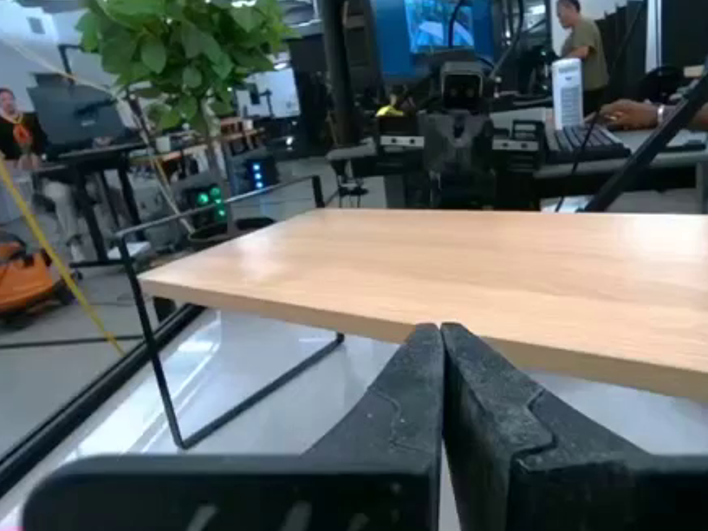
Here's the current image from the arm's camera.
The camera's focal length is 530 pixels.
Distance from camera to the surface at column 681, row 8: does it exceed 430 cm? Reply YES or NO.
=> NO
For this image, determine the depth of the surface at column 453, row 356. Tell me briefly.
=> Somewhere near 8.6 cm.
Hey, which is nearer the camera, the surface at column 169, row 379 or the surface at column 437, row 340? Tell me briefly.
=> The surface at column 437, row 340, I think.
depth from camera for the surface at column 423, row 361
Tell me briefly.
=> The surface at column 423, row 361 sits about 8.5 cm away.
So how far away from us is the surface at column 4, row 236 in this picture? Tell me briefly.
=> Approximately 353.7 cm.
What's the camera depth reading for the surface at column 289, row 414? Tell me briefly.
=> The camera is 45.9 cm from the surface at column 289, row 414.
